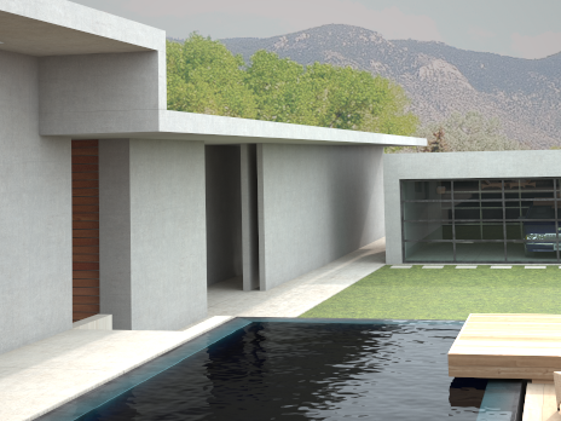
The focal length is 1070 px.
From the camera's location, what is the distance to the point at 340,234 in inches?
1160

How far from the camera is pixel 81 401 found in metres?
9.40

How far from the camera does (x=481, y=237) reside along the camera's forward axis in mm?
26937

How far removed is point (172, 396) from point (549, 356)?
3.30m

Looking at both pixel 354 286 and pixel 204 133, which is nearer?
pixel 204 133

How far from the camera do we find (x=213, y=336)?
1258 centimetres

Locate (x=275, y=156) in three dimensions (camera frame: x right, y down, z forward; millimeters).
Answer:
(-116, -1150, 22830)

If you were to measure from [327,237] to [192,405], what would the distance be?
61.7ft

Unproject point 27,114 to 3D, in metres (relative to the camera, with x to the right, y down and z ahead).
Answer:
(-2.89, -1.10, 12.17)

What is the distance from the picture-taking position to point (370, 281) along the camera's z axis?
23622mm

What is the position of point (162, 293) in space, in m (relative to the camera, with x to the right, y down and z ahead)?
(-1.77, 1.22, 16.38)

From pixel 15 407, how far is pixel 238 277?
15.6 m

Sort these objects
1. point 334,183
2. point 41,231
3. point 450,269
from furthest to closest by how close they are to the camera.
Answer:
point 334,183, point 450,269, point 41,231

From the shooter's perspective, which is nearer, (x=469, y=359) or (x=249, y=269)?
(x=469, y=359)

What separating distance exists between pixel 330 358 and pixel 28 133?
4272mm

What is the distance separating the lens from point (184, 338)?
12503mm

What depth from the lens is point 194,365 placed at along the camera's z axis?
10.9 meters

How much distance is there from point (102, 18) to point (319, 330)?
462cm

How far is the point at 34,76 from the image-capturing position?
12.3 meters

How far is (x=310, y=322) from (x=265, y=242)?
8565mm

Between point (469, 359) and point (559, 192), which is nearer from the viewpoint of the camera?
point (469, 359)

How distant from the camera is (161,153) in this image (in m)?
16.3

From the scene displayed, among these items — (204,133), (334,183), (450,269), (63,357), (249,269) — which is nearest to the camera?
(63,357)
